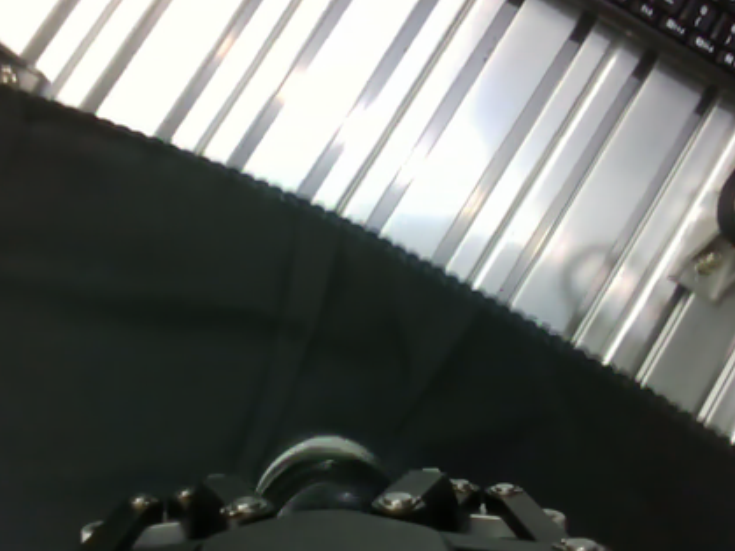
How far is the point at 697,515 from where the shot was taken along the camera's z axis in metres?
0.422

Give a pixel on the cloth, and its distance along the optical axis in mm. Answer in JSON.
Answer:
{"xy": [34, 341], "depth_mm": 391}

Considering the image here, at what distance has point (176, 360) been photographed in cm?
39.8

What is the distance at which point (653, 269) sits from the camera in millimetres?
432

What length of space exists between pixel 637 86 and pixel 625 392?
16.5cm

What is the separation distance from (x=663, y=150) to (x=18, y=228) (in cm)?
34.2

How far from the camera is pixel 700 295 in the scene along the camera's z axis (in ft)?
1.415

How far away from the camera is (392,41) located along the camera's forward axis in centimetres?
42.5

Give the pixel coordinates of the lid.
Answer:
[318, 469]

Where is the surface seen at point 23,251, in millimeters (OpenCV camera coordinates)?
(-173, -12, 393)

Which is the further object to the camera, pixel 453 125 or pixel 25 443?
pixel 453 125

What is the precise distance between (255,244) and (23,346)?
0.412 feet

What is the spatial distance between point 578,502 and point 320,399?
0.143m

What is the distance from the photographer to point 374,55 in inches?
16.66

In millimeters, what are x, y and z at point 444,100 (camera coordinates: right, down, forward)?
(41, -94, 426)

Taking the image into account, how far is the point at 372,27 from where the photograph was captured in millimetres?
424

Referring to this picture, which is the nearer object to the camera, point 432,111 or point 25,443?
point 25,443

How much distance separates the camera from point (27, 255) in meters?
0.393
